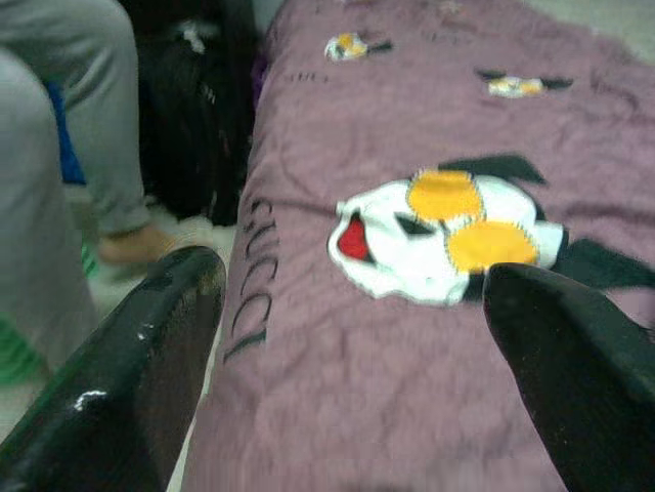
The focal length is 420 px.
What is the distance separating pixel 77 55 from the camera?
68.4 centimetres

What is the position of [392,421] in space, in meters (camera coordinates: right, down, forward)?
(0.032, 0.088, 0.205)

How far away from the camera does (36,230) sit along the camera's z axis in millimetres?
483

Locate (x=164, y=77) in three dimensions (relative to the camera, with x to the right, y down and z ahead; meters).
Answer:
(-0.351, -0.353, 0.886)

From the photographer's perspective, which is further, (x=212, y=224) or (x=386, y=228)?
(x=212, y=224)

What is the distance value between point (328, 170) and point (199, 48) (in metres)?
0.757

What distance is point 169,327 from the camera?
0.067 metres

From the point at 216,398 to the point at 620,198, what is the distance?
0.380 m

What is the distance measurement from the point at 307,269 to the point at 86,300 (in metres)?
0.439

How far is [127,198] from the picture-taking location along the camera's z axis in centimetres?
82.1

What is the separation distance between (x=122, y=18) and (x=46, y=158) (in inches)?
15.15

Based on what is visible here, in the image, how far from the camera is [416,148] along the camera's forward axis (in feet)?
1.567

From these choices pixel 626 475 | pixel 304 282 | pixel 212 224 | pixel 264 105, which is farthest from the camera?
pixel 212 224

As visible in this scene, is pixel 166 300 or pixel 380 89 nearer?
pixel 166 300

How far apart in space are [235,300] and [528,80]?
57.5cm

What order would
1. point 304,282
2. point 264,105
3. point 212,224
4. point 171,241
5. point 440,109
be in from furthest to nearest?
point 212,224 > point 171,241 > point 264,105 > point 440,109 > point 304,282

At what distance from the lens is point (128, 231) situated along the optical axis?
33.05 inches

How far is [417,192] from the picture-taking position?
1.293ft

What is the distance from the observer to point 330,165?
0.449 m

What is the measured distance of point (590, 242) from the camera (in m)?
0.325

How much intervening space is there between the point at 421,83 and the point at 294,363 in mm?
534

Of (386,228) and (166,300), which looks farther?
(386,228)

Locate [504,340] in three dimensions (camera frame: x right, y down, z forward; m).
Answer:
(0.039, 0.022, 0.092)
